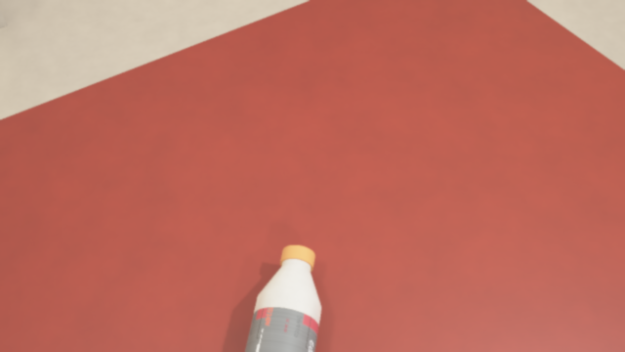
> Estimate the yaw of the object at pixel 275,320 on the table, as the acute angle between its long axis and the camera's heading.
8 degrees
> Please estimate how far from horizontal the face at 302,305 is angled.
29 degrees
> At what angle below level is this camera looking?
53 degrees
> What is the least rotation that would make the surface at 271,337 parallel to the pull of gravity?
78 degrees
